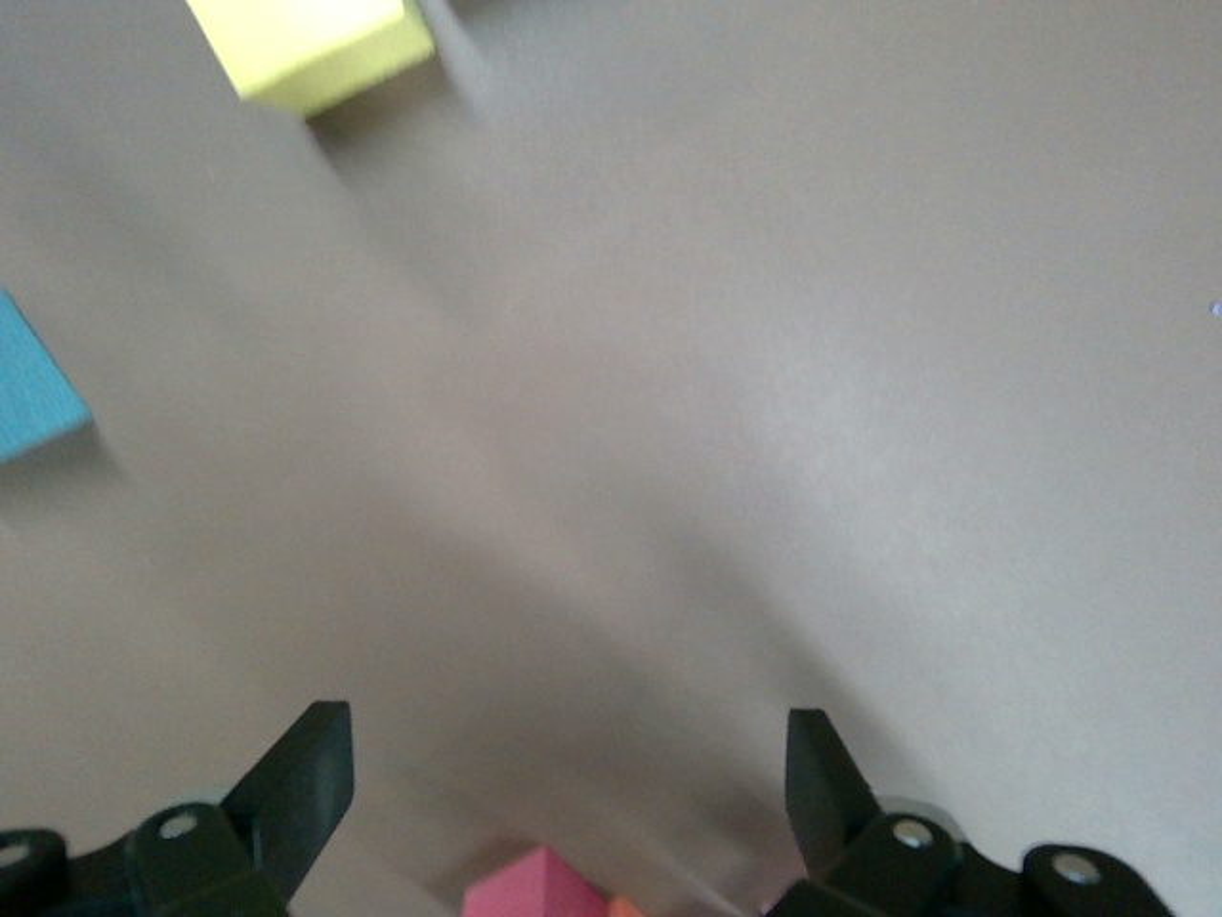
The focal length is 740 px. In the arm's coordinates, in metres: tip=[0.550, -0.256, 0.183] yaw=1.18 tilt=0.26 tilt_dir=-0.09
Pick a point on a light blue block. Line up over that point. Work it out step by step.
Light blue block: pixel (44, 409)
Where the gripper would land: (559, 466)
Error right in the image ≈ -0.205 m
Error up in the image ≈ 0.042 m
Image right, in the arm's axes = (cos(yaw), sin(yaw)) = (cos(1.18), sin(1.18)) = (0.381, 0.925)
Image up, in the arm's axes = (-sin(yaw), cos(yaw)) = (-0.925, 0.381)
Move = error right × image right + error up × image up = -0.205 × (0.381, 0.925) + 0.042 × (-0.925, 0.381) = (-0.117, -0.174) m
New position = tip + move = (0.550, -0.256) + (-0.117, -0.174) = (0.433, -0.430) m
Length of the move = √((-0.117)² + (-0.174)²) = 0.210 m
Lined up to begin with (within 0.02 m)? 0.210 ≥ 0.02, so no
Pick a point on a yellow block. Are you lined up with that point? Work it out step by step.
Yellow block: pixel (298, 56)
Where the gripper would land: (559, 466)
Error right in the image ≈ -0.073 m
Error up in the image ≈ 0.159 m
Image right, in the arm's axes = (cos(yaw), sin(yaw)) = (cos(1.18), sin(1.18)) = (0.381, 0.925)
Image up, in the arm's axes = (-sin(yaw), cos(yaw)) = (-0.925, 0.381)
Move = error right × image right + error up × image up = -0.073 × (0.381, 0.925) + 0.159 × (-0.925, 0.381) = (-0.175, -0.007) m
New position = tip + move = (0.550, -0.256) + (-0.175, -0.007) = (0.375, -0.263) m
Length of the move = √((-0.175)² + (-0.007)²) = 0.175 m
Lined up (within 0.02 m)? 0.175 ≥ 0.02, so no
